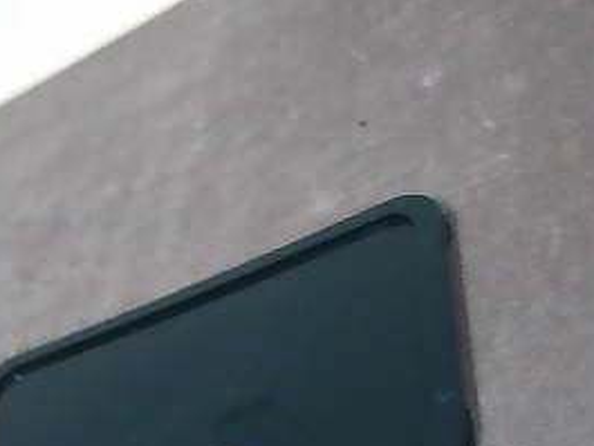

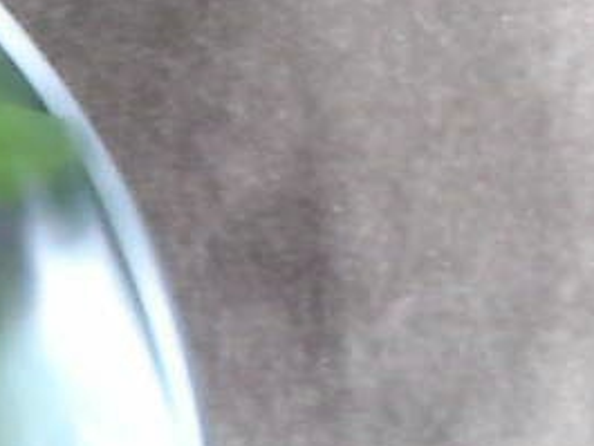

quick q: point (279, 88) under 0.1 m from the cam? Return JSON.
{"result": false}
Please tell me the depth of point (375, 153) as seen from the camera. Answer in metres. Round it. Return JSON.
{"result_m": 0.21}
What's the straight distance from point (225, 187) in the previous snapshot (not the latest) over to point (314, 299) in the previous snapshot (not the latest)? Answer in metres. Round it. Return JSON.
{"result_m": 0.14}
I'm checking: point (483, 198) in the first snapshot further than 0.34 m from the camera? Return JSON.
{"result": true}
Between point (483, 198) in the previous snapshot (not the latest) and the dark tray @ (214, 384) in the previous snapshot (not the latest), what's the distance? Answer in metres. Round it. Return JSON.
{"result_m": 0.14}
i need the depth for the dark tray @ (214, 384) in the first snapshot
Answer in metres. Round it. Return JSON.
{"result_m": 0.43}
